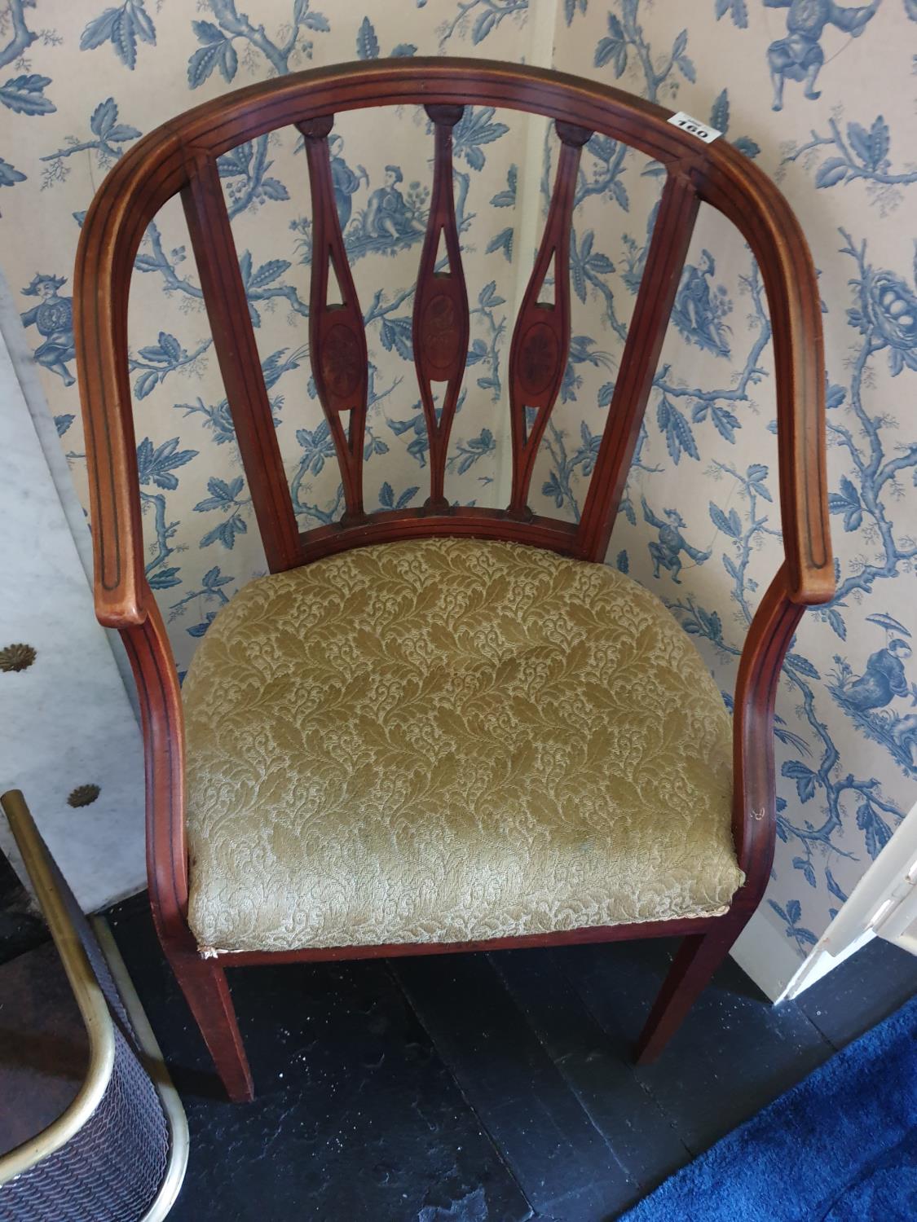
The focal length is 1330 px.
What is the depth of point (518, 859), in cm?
114.3
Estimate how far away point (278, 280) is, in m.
1.34
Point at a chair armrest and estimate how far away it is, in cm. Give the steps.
Location: (789, 361)
Edges: (738, 151), (826, 599)
Size in the image = sqrt((826 - 738)**2 + (599 - 151)**2) = 457 px
True size ~ 37.7 cm
Depth = focal length * true size / size in the image = 1330 * 37.7 / 457 = 109.7 cm
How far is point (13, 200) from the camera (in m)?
1.16
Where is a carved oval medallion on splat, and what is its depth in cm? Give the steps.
Location: (440, 334)
Edges: (440, 293), (444, 374)
Size in the image = sqrt((444 - 440)**2 + (374 - 293)**2) = 81 px
True size ~ 7.8 cm
Depth = focal length * true size / size in the image = 1330 * 7.8 / 81 = 128.1 cm
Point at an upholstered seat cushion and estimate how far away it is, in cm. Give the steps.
Location: (452, 754)
Edges: (188, 759), (726, 745)
Size in the image = sqrt((726 - 188)**2 + (759 - 745)**2) = 538 px
True size ~ 48.3 cm
Depth = focal length * true size / size in the image = 1330 * 48.3 / 538 = 119.4 cm
